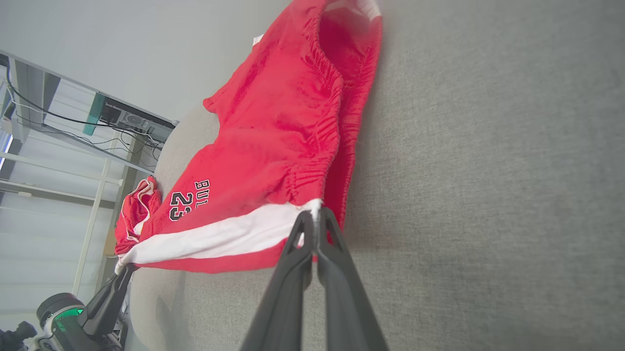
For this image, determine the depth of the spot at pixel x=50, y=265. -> approximately 178.3 centimeters
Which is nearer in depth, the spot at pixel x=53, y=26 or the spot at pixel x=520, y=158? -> the spot at pixel x=520, y=158
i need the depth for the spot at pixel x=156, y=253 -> approximately 24.2 centimeters
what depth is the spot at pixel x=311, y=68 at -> approximately 20.0 centimeters
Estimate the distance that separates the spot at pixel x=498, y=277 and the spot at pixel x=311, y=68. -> approximately 18.6 centimeters
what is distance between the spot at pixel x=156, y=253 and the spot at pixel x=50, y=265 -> approximately 252.6 centimeters
